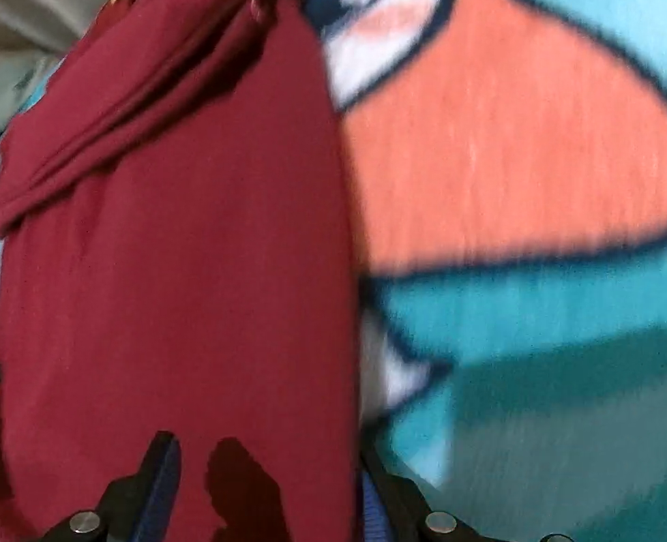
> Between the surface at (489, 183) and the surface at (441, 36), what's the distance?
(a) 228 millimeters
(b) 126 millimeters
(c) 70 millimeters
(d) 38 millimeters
c
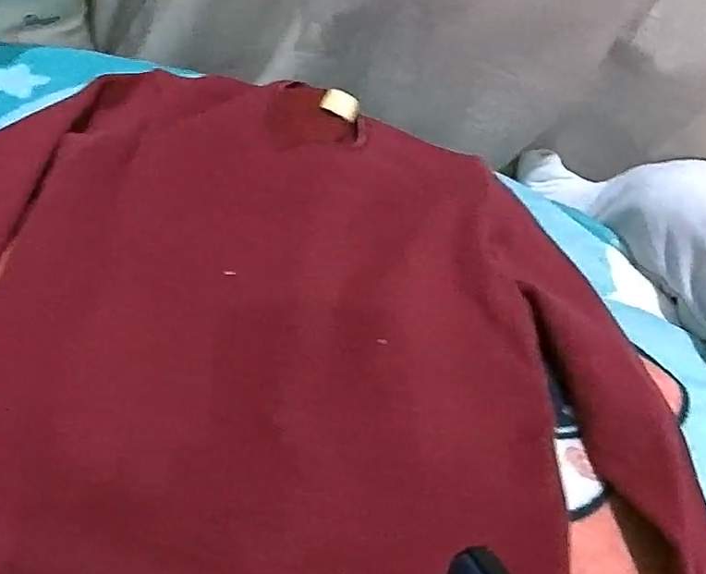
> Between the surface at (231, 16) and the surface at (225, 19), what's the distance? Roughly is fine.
7 millimeters.
